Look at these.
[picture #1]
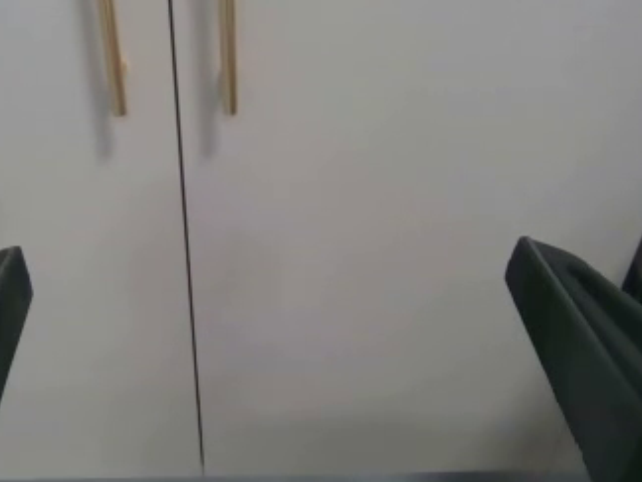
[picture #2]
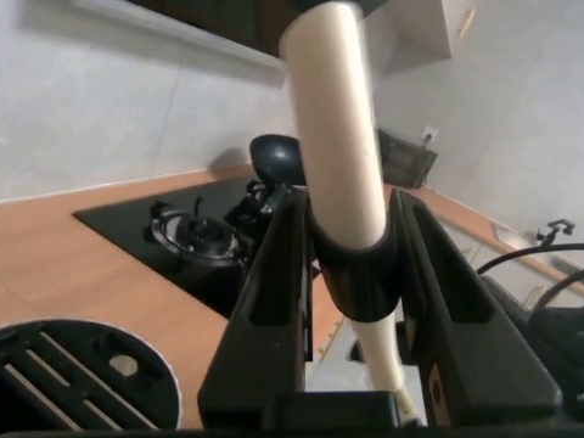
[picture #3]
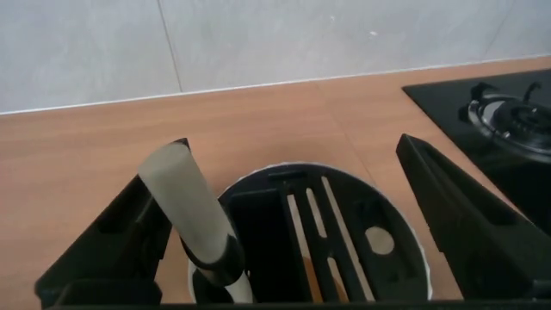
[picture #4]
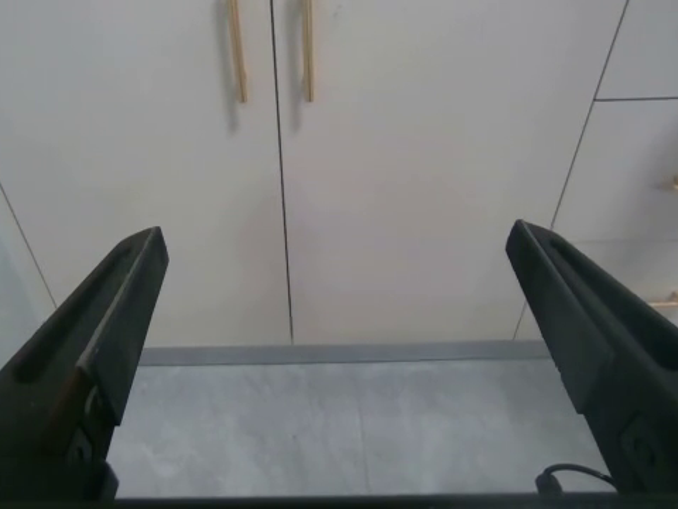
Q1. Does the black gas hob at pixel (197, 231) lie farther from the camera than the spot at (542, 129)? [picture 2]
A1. No.

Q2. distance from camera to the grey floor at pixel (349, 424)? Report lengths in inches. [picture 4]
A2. About 34 inches.

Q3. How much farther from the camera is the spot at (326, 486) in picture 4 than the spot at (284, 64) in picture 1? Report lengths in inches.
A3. 11 inches.

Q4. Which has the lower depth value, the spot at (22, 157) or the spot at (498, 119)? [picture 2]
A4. The spot at (22, 157).

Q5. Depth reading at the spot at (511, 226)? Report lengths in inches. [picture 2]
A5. About 70 inches.

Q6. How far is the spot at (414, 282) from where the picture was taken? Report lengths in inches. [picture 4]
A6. About 31 inches.

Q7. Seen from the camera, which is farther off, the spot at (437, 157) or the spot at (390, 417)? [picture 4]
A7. The spot at (390, 417).

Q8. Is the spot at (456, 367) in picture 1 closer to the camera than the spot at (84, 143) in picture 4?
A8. No.

